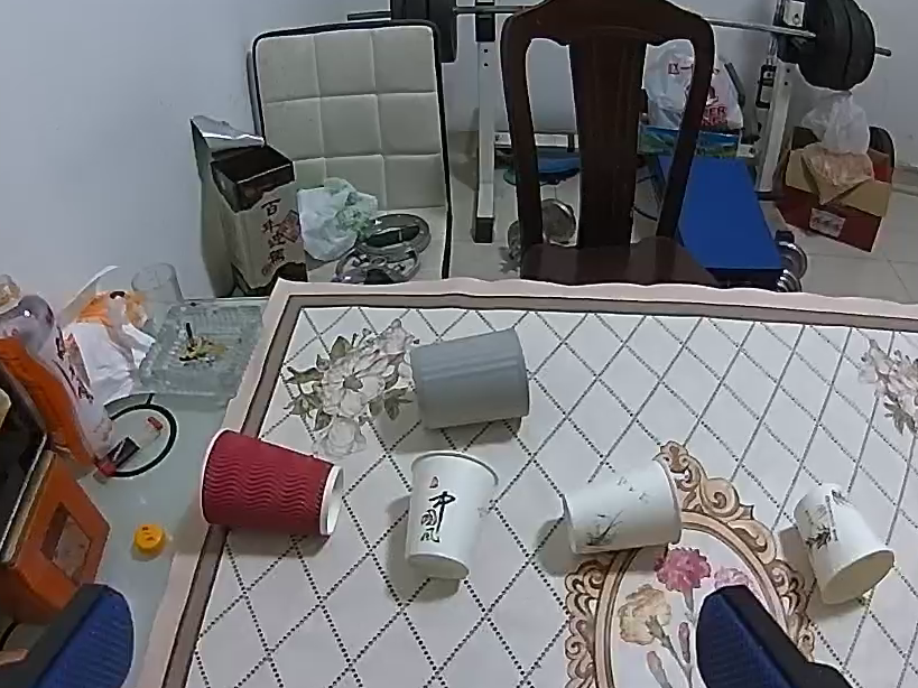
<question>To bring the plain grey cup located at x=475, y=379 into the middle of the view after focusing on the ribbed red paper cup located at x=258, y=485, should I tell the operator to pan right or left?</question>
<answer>right</answer>
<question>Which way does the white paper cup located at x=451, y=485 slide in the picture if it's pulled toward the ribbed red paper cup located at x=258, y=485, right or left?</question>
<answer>left</answer>
